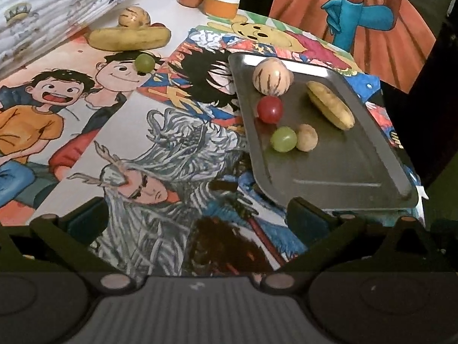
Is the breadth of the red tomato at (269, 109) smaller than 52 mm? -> yes
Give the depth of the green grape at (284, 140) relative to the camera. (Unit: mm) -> 264
